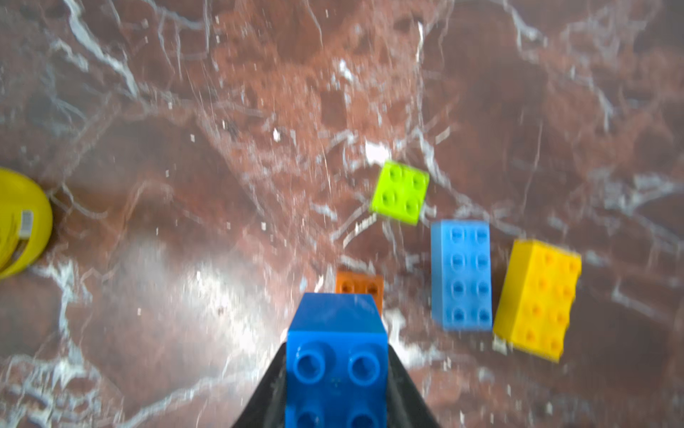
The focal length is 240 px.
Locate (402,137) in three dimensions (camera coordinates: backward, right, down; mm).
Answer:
(-184, 52, -55)

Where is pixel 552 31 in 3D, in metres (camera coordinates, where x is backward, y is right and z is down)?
(-0.188, 0.172, -0.135)

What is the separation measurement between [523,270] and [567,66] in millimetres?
154

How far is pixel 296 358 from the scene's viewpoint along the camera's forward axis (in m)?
0.08

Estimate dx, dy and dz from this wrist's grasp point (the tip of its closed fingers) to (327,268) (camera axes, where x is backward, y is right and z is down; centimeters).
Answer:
(-8.2, -0.6, -1.4)

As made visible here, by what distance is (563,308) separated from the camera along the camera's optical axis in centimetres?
15.4

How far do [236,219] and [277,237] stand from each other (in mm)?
33

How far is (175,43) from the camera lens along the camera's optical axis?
0.627 ft

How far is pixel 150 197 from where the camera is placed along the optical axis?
0.18m

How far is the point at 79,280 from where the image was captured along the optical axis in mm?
178

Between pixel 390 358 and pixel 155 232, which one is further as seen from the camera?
pixel 155 232

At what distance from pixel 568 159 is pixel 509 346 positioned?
138mm

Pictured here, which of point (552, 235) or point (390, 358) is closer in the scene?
point (390, 358)

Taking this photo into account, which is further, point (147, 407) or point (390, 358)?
point (147, 407)

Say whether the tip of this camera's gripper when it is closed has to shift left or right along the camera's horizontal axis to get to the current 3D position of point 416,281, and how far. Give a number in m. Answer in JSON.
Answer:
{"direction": "right", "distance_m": 0.060}

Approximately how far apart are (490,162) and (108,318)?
11.97 inches

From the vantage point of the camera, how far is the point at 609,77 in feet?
0.61

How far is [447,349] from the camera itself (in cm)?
17.3

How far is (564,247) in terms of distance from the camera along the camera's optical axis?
6.98 inches

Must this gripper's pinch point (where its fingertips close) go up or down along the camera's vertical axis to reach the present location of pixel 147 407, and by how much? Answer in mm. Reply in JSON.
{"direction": "down", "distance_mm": 77}

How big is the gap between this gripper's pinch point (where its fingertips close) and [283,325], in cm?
9.1

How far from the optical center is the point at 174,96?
0.616ft

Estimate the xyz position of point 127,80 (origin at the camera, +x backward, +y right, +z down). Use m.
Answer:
(-0.189, -0.164, -0.099)

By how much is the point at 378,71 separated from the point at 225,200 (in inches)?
5.91

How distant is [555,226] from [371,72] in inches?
6.94
